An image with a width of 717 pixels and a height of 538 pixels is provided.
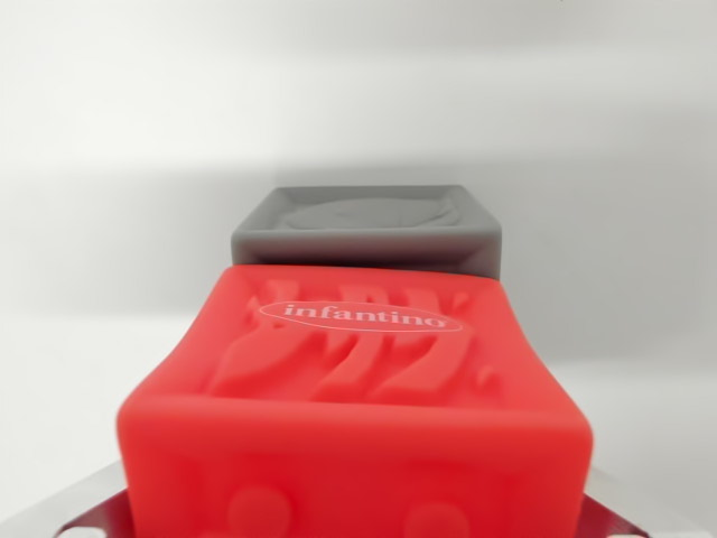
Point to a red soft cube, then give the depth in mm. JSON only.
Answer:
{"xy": [359, 392], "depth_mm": 73}

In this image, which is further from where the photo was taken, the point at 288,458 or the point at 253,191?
the point at 253,191

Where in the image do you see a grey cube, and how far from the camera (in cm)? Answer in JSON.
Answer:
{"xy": [370, 230], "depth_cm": 11.3}

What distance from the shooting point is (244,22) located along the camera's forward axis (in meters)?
0.149

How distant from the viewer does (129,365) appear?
17.9 centimetres

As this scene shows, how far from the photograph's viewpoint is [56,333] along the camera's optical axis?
17.6cm

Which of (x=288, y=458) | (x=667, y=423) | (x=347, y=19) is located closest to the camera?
(x=288, y=458)

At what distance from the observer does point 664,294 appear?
0.555ft

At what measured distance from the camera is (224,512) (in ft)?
0.230

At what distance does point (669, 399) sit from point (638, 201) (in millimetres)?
66

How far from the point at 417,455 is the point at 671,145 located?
13.1cm

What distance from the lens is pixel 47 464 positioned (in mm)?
190

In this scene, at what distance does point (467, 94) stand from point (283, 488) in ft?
0.387

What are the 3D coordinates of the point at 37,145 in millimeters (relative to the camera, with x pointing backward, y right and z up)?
(-159, -92, 35)

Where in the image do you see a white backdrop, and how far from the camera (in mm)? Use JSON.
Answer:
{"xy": [359, 67], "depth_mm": 152}

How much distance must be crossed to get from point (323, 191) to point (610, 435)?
0.394 feet

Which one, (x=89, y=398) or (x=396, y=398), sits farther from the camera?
(x=89, y=398)

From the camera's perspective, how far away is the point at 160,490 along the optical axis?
2.72 inches

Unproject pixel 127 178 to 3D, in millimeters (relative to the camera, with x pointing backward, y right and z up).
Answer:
(-161, -68, 26)

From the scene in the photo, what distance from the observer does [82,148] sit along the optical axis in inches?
6.26
